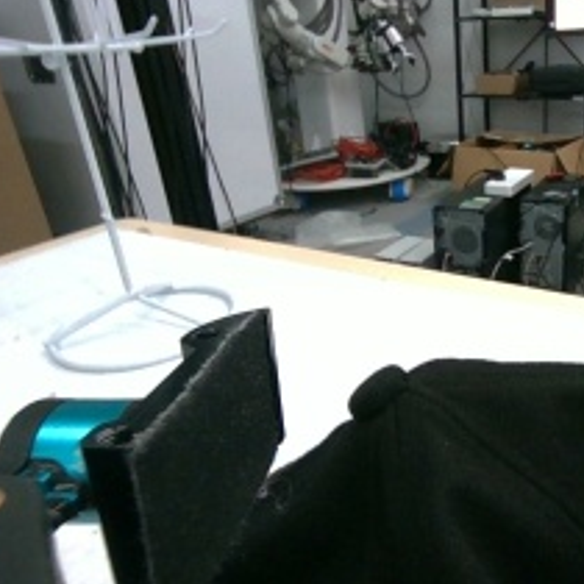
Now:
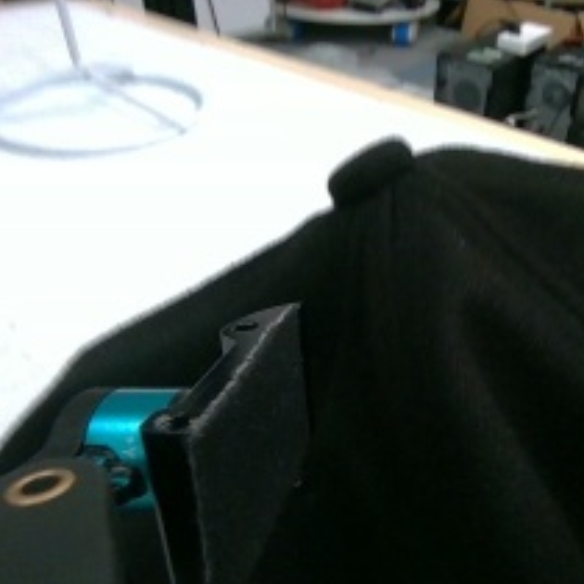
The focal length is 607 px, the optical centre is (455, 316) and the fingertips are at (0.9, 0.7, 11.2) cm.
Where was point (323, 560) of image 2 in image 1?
out of view
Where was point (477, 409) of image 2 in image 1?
[464, 568]
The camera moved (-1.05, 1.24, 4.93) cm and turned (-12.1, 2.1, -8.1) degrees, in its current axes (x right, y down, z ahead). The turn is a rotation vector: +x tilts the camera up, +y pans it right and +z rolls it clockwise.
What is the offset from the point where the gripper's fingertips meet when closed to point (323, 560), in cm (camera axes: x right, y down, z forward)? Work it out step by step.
Same point in image 1: out of view, so can't triangulate
Estimated depth ≈ 15.4 cm
Right of the camera = (x - centre x) · depth / focal length = (323 - 455) · 15.4 / 607 = -3.3 cm
Down from the camera = (y - centre y) · depth / focal length = (560 - 316) · 15.4 / 607 = 6.2 cm
Offset = (right, down, depth) - fingertips = (-3.3, 6.2, 15.4) - (0.9, 0.7, 11.2) = (-4.2, 5.5, 4.2) cm
Is that point where the fingertips would close? no
